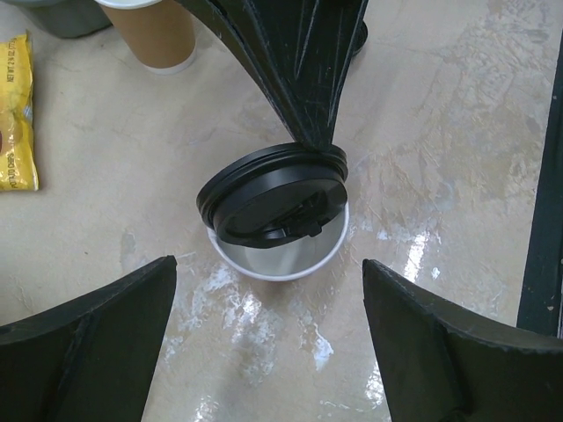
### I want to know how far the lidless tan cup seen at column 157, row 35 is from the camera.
Roughly 319 millimeters from the viewpoint.

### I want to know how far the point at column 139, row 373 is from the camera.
Roughly 112 millimeters from the viewpoint.

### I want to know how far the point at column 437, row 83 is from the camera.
Roughly 364 millimeters from the viewpoint.

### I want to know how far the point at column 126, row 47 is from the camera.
Roughly 383 millimeters from the viewpoint.

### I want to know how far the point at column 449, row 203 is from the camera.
Roughly 314 millimeters from the viewpoint.

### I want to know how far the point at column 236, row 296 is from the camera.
Roughly 285 millimeters from the viewpoint.

